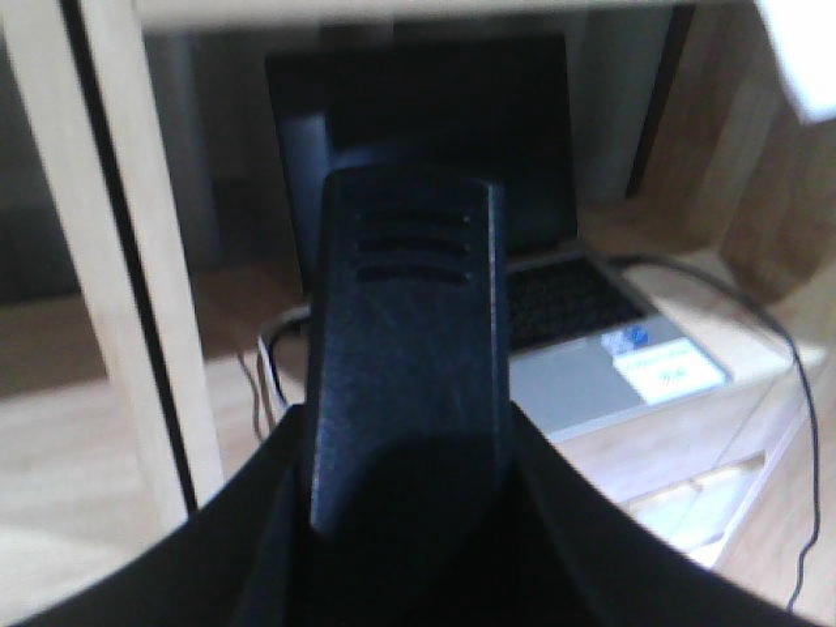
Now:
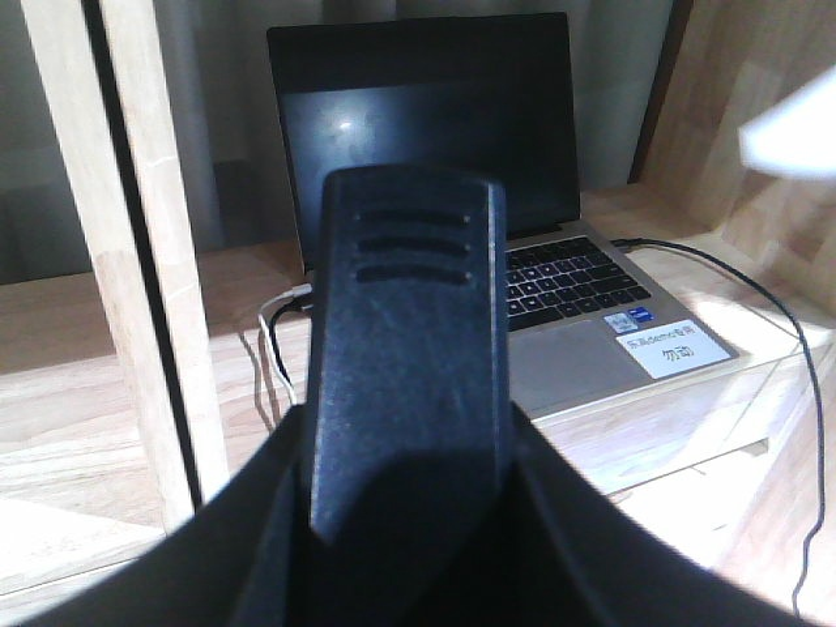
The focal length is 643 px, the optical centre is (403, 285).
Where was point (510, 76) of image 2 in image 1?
[507, 97]
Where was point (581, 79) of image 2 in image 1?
[579, 96]
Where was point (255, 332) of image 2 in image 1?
[254, 355]
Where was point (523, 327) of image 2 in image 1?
[521, 350]
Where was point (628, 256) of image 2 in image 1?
[625, 275]
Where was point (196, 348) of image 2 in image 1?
[195, 384]
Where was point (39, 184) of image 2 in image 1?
[39, 206]
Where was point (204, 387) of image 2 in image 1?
[203, 421]
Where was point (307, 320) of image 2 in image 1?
[305, 342]
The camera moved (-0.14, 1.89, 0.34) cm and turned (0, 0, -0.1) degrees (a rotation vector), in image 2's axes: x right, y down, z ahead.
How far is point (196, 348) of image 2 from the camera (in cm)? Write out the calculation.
Match in image 1: (195, 384)
Lens distortion: small
With the camera's turn undone = (195, 384) rotated by (0, 0, 0.1) degrees = (195, 384)
Shift in y = 384 - 348 = 36 px
Pixels from centre = 384 - 285 = 99 px
Depth = (focal length * move down - pixels from centre * move ahead) / shift = (643 * 1.89 - 99 * 0.34) / 36 = (1215.27 - 33.66) / 36 = 1181.61 / 36 = 32.8 cm
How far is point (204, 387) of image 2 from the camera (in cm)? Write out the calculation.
Match in image 1: (203, 421)
Lens distortion: small
With the camera's turn undone = (203, 421) rotated by (0, 0, 0.1) degrees = (203, 421)
Shift in y = 421 - 387 = 34 px
Pixels from centre = 421 - 285 = 136 px
Depth = (focal length * move down - pixels from centre * move ahead) / shift = (643 * 1.89 - 136 * 0.34) / 34 = (1215.27 - 46.24) / 34 = 1169.03 / 34 = 34.4 cm
